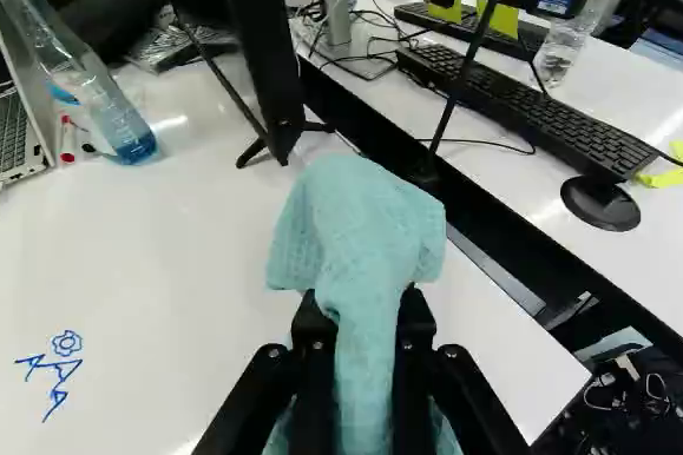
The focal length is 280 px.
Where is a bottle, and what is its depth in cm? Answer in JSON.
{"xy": [73, 67], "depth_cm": 31.1}
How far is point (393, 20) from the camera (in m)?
0.690
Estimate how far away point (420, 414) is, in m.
0.099
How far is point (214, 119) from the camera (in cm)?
46.6
